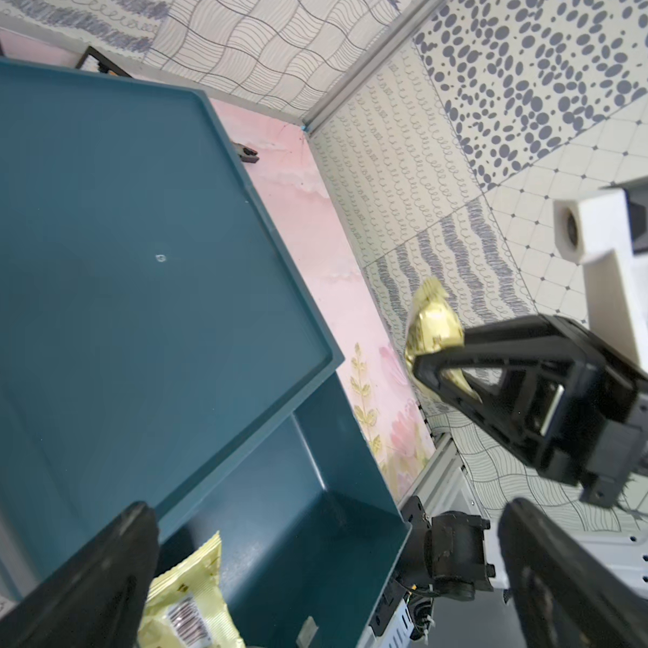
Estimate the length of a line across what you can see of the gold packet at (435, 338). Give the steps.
Real span ≈ 3.4 cm
Edges: (407, 333), (463, 343)
Apparent span = √((463 − 407)² + (343 − 333)²) = 57 px
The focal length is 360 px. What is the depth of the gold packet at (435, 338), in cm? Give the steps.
Depth = focal length × real span / apparent span = 360 × 3.4 / 57 = 21.5 cm
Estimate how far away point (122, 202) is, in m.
0.180
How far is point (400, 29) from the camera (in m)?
0.701
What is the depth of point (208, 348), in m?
0.188
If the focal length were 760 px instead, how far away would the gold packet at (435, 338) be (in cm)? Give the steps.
Depth = focal length × real span / apparent span = 760 × 3.4 / 57 = 45.3 cm
